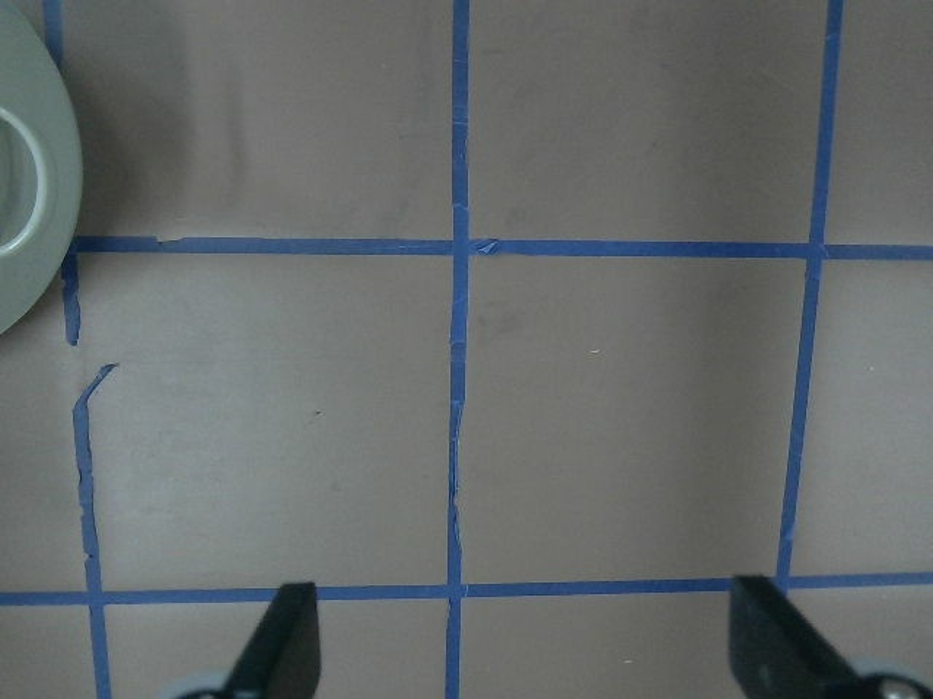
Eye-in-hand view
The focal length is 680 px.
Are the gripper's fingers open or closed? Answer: The fingers are open, with a wide gap between them.
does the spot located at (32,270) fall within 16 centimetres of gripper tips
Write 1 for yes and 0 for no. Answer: 0
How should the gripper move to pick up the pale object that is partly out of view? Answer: It should move left until the whole object is in view, then close gently on a part that fits between the fingers.
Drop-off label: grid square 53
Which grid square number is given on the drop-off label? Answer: The drop-off label gives grid square 53.
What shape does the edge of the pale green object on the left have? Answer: Its visible edge is curved and rounded.
